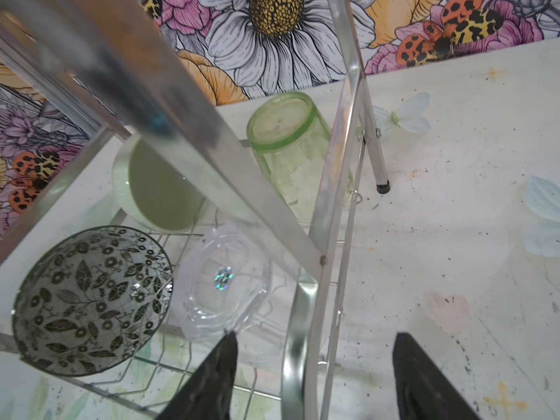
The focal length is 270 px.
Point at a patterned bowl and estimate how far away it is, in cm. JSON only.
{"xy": [92, 300], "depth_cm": 26.3}
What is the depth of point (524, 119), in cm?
31.4
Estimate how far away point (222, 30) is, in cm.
48.4
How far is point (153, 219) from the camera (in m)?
0.271
